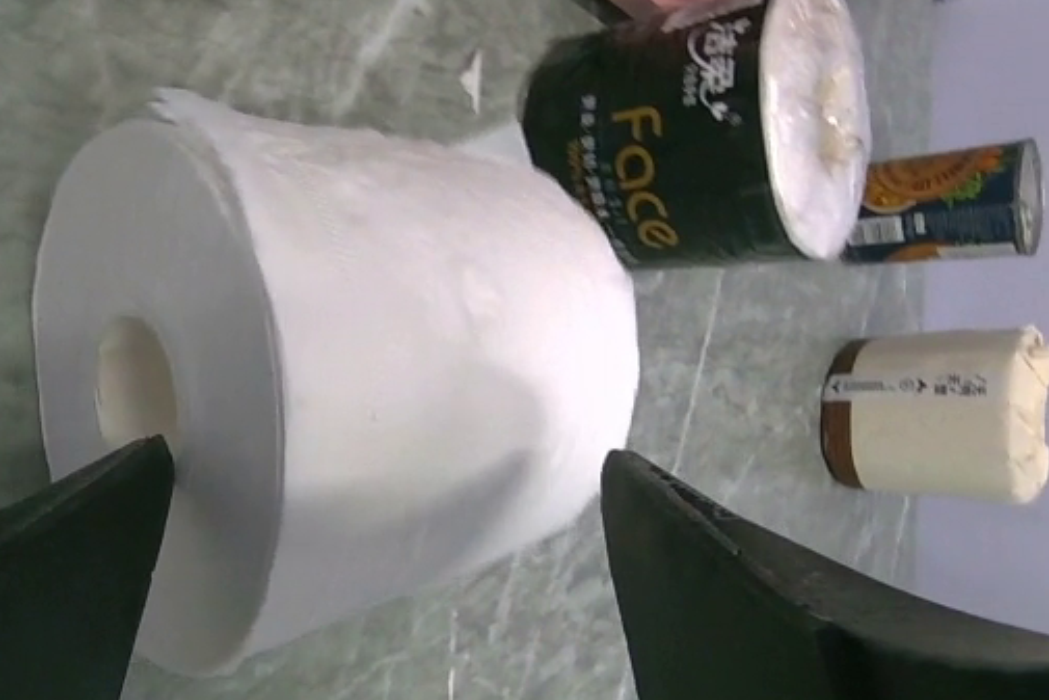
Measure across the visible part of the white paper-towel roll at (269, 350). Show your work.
Real span ~ 14.3 cm
Edge pixels: (46, 439), (592, 222)
Span in the image = sqrt((592 - 46)**2 + (439 - 222)**2) = 588 px
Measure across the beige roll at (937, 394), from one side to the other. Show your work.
Real span ~ 10.6 cm
Edge pixels: (931, 493), (941, 333)
Span in the image = sqrt((941 - 931)**2 + (493 - 333)**2) = 160 px
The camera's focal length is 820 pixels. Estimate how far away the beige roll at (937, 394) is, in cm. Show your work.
Distance = focal length * real span / span in the image = 820 * 10.6 / 160 = 54.3 cm
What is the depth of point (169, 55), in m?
0.228
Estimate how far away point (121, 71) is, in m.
0.219
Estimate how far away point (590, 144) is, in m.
0.304
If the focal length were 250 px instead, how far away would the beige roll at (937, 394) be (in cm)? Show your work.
Distance = focal length * real span / span in the image = 250 * 10.6 / 160 = 16.6 cm
